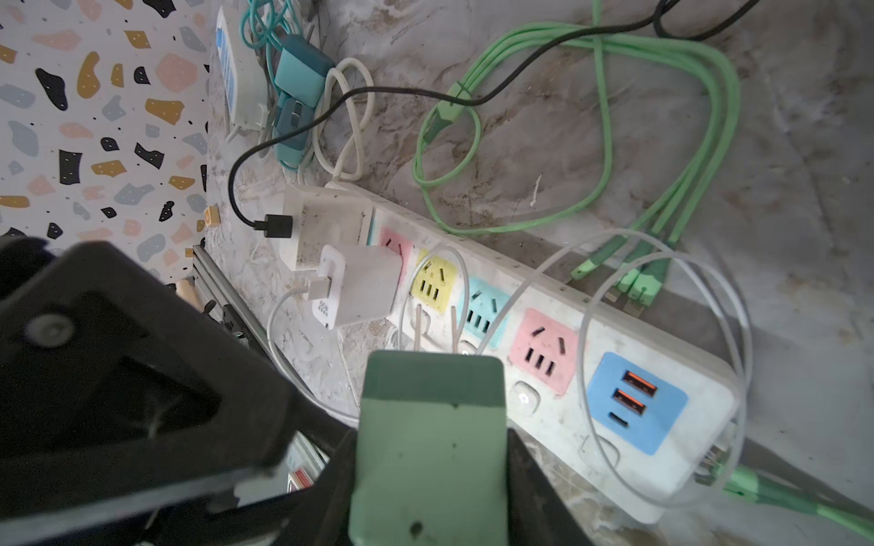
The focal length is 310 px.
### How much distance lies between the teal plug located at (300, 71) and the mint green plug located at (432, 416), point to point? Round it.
32 cm

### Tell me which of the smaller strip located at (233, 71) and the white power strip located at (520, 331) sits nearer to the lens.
the white power strip

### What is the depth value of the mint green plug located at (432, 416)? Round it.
8 cm

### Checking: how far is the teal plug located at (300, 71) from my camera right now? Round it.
29 cm

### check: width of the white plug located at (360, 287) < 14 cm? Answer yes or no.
yes

